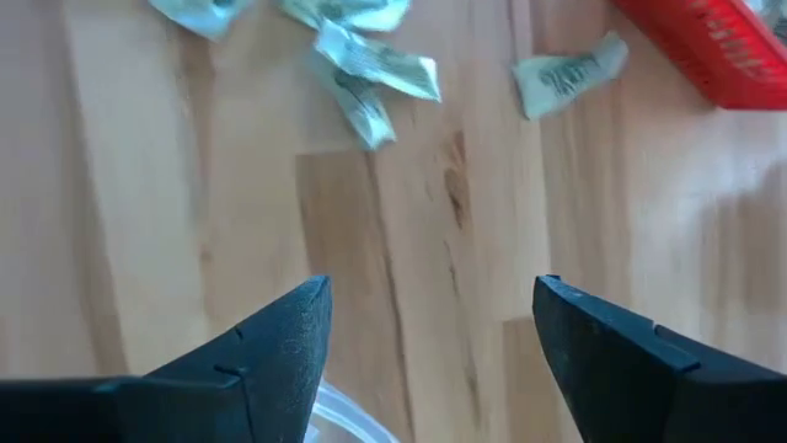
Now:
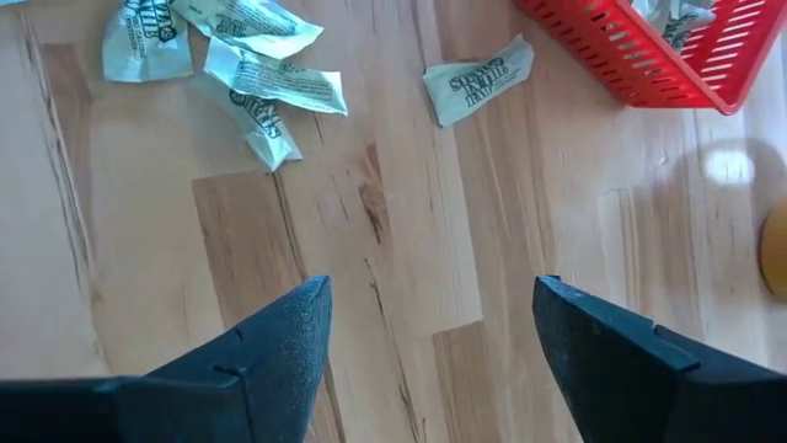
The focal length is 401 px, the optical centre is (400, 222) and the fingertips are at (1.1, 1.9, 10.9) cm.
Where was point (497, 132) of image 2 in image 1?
[582, 128]
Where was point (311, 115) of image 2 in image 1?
[408, 99]
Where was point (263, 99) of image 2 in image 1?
[367, 80]
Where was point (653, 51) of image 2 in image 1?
[761, 48]
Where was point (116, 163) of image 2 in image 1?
[231, 134]
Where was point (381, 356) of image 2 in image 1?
[453, 337]
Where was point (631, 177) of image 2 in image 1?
[717, 181]
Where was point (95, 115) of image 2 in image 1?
[216, 90]
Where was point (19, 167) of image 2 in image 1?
[152, 135]
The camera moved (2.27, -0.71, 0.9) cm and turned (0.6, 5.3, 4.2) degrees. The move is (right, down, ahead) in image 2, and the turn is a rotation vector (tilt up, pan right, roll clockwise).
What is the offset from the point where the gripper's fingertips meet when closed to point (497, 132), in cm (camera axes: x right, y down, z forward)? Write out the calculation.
Match in image 1: (582, 128)
Lens distortion: small
Without the rotation = (582, 128) rotated by (-0.6, -5.3, -4.2) degrees = (532, 124)
Parallax in x = 532 - 497 = 35 px
Pixels from centre = 532 - 400 = 132 px
Depth = (focal length * move right - pixels from centre * move ahead) / parallax = (401 * 2.27 - 132 * 0.9) / 35 = (910.27 - 118.8) / 35 = 791.47 / 35 = 22.6 cm
Right of the camera = (x - centre x) * depth / focal length = (497 - 400) * 22.6 / 401 = 5.5 cm
Down from the camera = (y - centre y) * depth / focal length = (132 - 222) * 22.6 / 401 = -5.1 cm
From the fingertips = (right, down, depth) - fingertips = (5.5, -5.1, 22.6) - (1.1, 1.9, 10.9) = (4.4, -7.0, 11.7) cm
Between the fingers? no
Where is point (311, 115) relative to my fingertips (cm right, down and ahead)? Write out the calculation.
Match in image 1: (408, 99)
Lens distortion: small
Without the rotation = (408, 99) rotated by (-0.6, -5.3, -4.2) degrees = (362, 104)
Parallax in x = 362 - 311 = 51 px
Pixels from centre = 362 - 400 = -38 px
Depth = (focal length * move right - pixels from centre * move ahead) / parallax = (401 * 2.27 - (-38) * 0.9) / 51 = (910.27 - (-34.2)) / 51 = 944.47 / 51 = 18.5 cm
Right of the camera = (x - centre x) * depth / focal length = (311 - 400) * 18.5 / 401 = -4.1 cm
Down from the camera = (y - centre y) * depth / focal length = (115 - 222) * 18.5 / 401 = -4.9 cm
From the fingertips = (right, down, depth) - fingertips = (-4.1, -4.9, 18.5) - (1.1, 1.9, 10.9) = (-5.2, -6.8, 7.6) cm
Between the fingers? no
